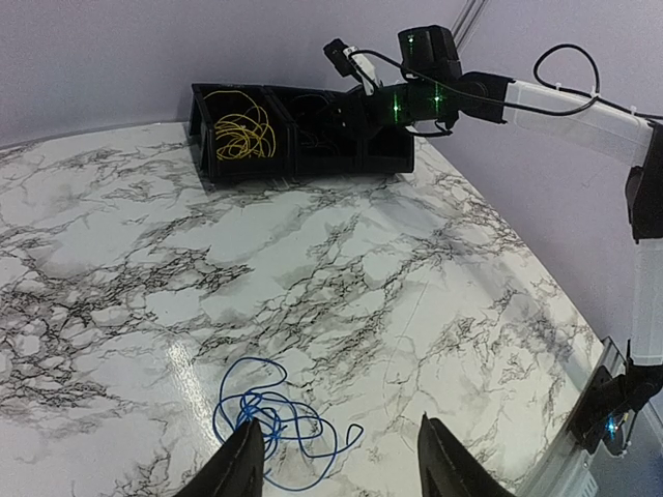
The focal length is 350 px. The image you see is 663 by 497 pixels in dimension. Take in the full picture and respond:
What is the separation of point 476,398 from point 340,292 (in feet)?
0.690

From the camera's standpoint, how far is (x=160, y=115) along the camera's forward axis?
0.505m

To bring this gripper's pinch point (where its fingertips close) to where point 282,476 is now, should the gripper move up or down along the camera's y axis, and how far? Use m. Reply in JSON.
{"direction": "down", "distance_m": 0.135}

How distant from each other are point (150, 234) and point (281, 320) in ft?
0.593

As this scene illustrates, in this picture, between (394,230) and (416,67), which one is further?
(394,230)

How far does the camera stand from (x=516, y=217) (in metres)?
0.712

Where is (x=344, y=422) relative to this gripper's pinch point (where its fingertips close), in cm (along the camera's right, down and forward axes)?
(0.5, 10.6, 21.5)

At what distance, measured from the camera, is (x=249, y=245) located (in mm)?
405

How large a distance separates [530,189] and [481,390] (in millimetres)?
493

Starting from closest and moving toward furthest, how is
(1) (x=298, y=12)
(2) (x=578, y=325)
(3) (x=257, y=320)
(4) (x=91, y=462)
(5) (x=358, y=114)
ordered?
1. (4) (x=91, y=462)
2. (3) (x=257, y=320)
3. (5) (x=358, y=114)
4. (1) (x=298, y=12)
5. (2) (x=578, y=325)

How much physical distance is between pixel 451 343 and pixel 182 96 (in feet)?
1.851

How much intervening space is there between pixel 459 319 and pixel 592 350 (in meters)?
0.335

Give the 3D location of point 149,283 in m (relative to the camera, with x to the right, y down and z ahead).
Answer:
(-0.195, 0.029, 0.325)

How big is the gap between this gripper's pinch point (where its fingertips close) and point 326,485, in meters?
0.225

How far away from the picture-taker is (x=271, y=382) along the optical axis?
12.19 inches

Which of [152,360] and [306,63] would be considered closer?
[152,360]

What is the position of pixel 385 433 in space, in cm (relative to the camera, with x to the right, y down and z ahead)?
(4.7, 17.6, 31.4)

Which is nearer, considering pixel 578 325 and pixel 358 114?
pixel 358 114

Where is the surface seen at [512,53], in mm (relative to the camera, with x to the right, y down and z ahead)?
(387, -449, 624)

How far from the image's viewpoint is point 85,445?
0.205 metres

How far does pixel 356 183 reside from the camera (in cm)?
56.6

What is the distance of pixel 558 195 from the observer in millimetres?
629

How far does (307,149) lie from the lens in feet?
1.871

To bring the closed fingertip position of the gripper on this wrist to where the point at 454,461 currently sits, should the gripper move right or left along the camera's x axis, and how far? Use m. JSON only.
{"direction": "right", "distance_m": 0.025}

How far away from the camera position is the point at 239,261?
0.386m

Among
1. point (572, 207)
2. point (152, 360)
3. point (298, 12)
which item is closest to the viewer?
point (152, 360)

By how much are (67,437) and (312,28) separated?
2.201 feet
